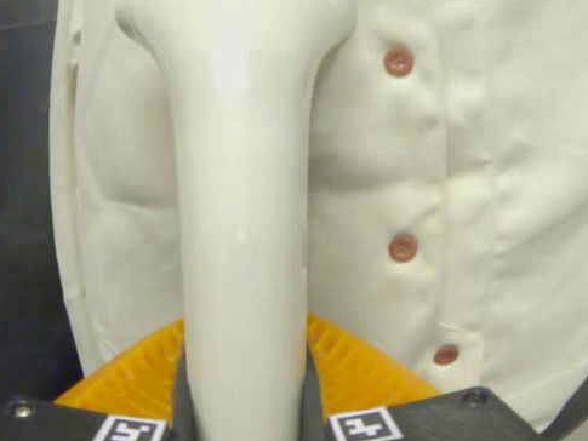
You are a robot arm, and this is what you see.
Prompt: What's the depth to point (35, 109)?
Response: Roughly 32.7 centimeters.

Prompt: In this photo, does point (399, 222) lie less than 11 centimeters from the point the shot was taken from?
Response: No.

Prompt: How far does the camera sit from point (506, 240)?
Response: Roughly 18.6 centimeters.

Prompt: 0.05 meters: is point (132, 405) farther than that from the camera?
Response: Yes.

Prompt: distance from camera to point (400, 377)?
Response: Roughly 10.0 centimeters.

